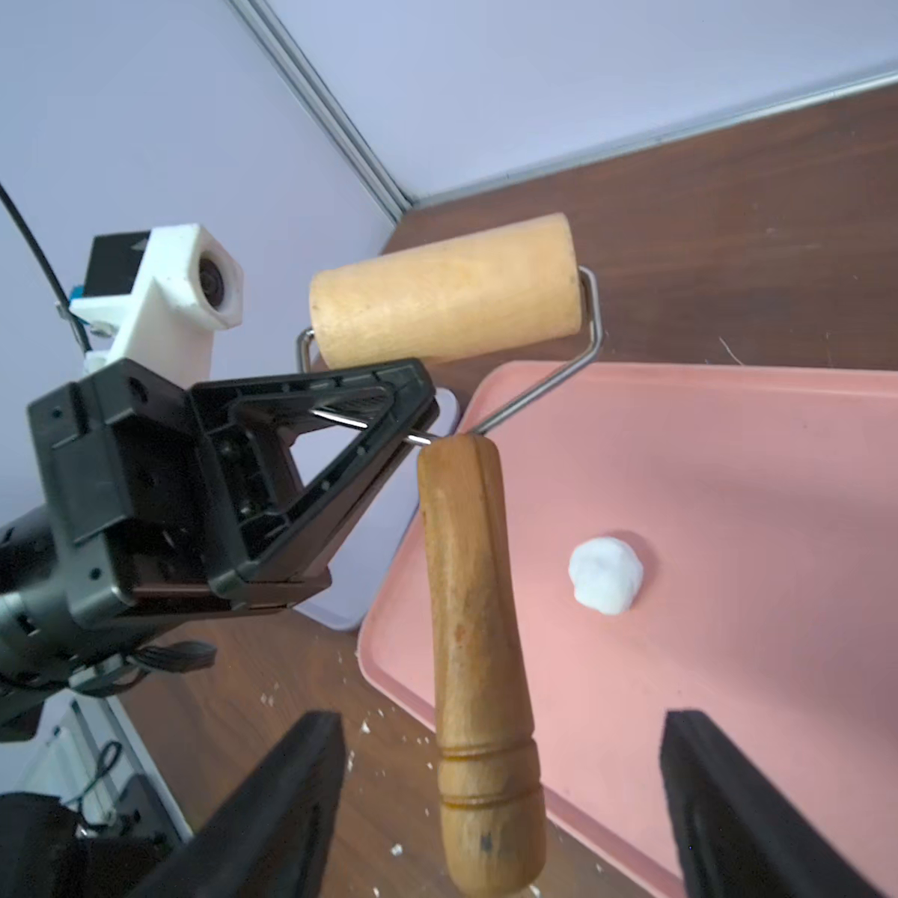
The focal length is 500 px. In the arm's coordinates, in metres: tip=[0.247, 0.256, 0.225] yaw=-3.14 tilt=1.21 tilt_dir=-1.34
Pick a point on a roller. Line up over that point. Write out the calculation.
Roller: pixel (477, 294)
Spot straight below the gripper: (713, 837)
Offset right in the image ≈ 0.002 m
Offset up in the image ≈ 0.122 m
Image right, in the arm's axes = (cos(yaw), sin(yaw)) = (cos(-3.14), sin(-3.14)) = (-1.000, -0.002)
Image up, in the arm's axes = (-sin(yaw), cos(yaw)) = (0.002, -1.000)
Move = offset right × image right + offset up × image up = 0.002 × (-1.000, -0.002) + 0.122 × (0.002, -1.000) = (-0.002, -0.122) m
Goal = tip + move = (0.247, 0.256) + (-0.002, -0.122) = (0.245, 0.134) m
Distance to move = √((-0.002)² + (-0.122)²) = 0.122 m
Lined up already (within 0.02 m)? 0.122 ≥ 0.02, so no
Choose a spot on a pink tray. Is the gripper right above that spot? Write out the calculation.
Pink tray: pixel (886, 534)
Spot straight below the gripper: (713, 837)
Offset right in the image ≈ 0.116 m
Offset up in the image ≈ 0.117 m
Image right, in the arm's axes = (cos(yaw), sin(yaw)) = (cos(-3.14), sin(-3.14)) = (-1.000, -0.002)
Image up, in the arm's axes = (-sin(yaw), cos(yaw)) = (0.002, -1.000)
Move = offset right × image right + offset up × image up = 0.116 × (-1.000, -0.002) + 0.117 × (0.002, -1.000) = (-0.116, -0.117) m
Goal = tip + move = (0.247, 0.256) + (-0.116, -0.117) = (0.131, 0.139) m
Distance to move = √((-0.116)² + (-0.117)²) = 0.165 m
Lined up (within 0.02 m)? 0.165 ≥ 0.02, so no
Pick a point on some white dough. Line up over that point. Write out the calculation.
White dough: pixel (607, 572)
Spot straight below the gripper: (713, 837)
Offset right in the image ≈ -0.024 m
Offset up in the image ≈ 0.121 m
Image right, in the arm's axes = (cos(yaw), sin(yaw)) = (cos(-3.14), sin(-3.14)) = (-1.000, -0.002)
Image up, in the arm's axes = (-sin(yaw), cos(yaw)) = (0.002, -1.000)
Move = offset right × image right + offset up × image up = -0.024 × (-1.000, -0.002) + 0.121 × (0.002, -1.000) = (0.024, -0.121) m
Goal = tip + move = (0.247, 0.256) + (0.024, -0.121) = (0.271, 0.135) m
Distance to move = √(0.024² + (-0.121)²) = 0.123 m
Lined up already (within 0.02 m)? 0.123 ≥ 0.02, so no
